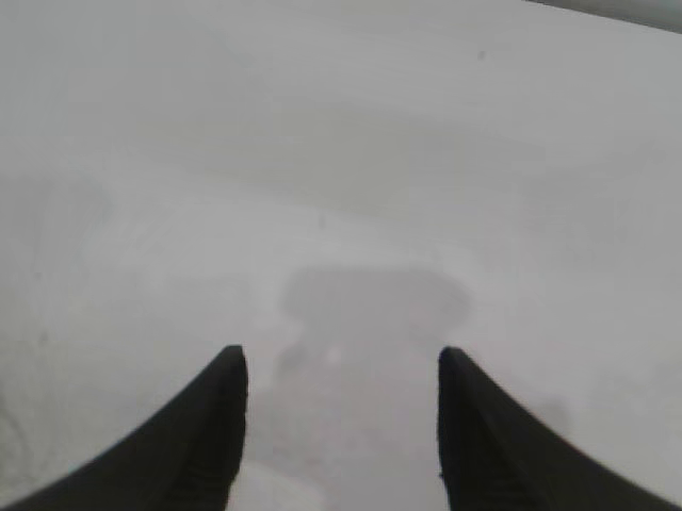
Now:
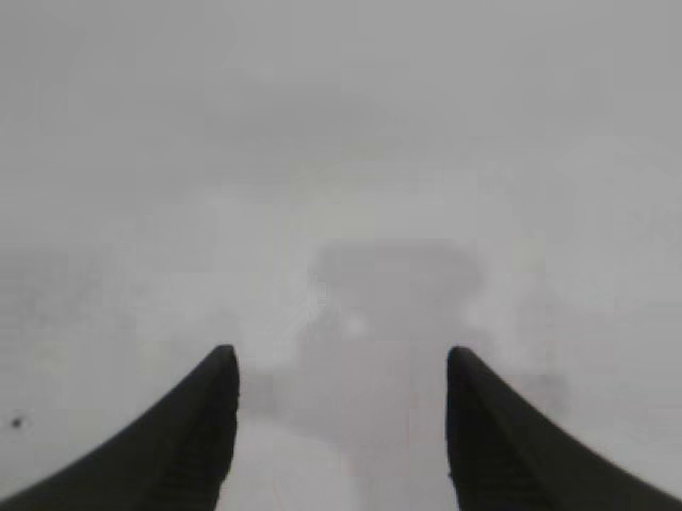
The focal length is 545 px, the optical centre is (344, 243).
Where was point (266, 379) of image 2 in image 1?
out of view
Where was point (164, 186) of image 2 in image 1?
[365, 370]
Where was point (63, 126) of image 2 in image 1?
[269, 265]
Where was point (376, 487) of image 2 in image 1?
out of view
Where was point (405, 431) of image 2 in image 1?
out of view
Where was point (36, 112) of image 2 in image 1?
[243, 241]
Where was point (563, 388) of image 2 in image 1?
out of view
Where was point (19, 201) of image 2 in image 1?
[196, 334]
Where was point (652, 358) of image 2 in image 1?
out of view
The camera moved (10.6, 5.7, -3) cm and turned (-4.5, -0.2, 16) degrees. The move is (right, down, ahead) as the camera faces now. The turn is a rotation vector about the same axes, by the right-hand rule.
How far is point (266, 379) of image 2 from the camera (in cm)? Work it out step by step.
Match in image 1: out of view, so can't triangulate
Estimated depth ≈ 24.6 cm
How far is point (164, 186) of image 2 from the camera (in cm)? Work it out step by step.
Match in image 1: (365, 370)
Lens distortion: small
Corrected for the turn = (365, 370) rotated by (4.5, 0.2, -16) degrees = (394, 315)
Parallax in x = 394 − 164 = 230 px
Pixels from centre = 394 − 344 = 50 px
Depth = (focal length × move right − pixels from centre × move ahead) ÷ parallax = (545 × 10.6 − 50 × (-3)) ÷ 230 = (5777 − (-150)) ÷ 230 = 5927 ÷ 230 = 25.8 cm
